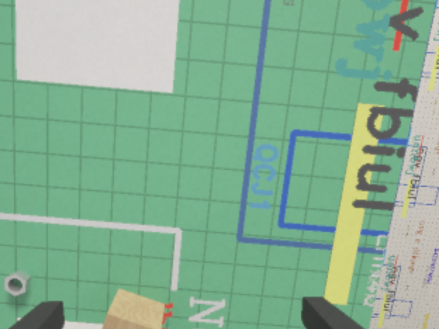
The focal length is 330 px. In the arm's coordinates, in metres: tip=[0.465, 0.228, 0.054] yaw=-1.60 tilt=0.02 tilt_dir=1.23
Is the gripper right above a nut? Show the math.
Nut: pixel (13, 286)
Where the gripper would land: (184, 283)
Error right in the picture: about -0.081 m
Error up in the picture: about 0.000 m
Picture right, in the arm's axes = (cos(yaw), sin(yaw)) = (cos(-1.60), sin(-1.60)) = (-0.029, -1.000)
Picture up, in the arm's axes = (-sin(yaw), cos(yaw)) = (1.000, -0.029)
Move = error right * picture right + error up * picture up = -0.081 * (-0.029, -1.000) + 0.000 * (1.000, -0.029) = (0.002, 0.081) m
Target = tip + move = (0.465, 0.228) + (0.002, 0.081) = (0.467, 0.309) m
Length of the move = sqrt(0.002^2 + 0.081^2) = 0.081 m
Lined up (within 0.02 m)? 0.081 >= 0.02, so no
